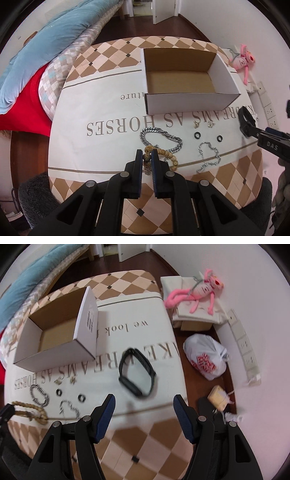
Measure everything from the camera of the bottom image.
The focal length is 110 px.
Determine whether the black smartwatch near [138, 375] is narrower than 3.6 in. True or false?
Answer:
true
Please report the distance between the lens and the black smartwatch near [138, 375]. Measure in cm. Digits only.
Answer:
17.6
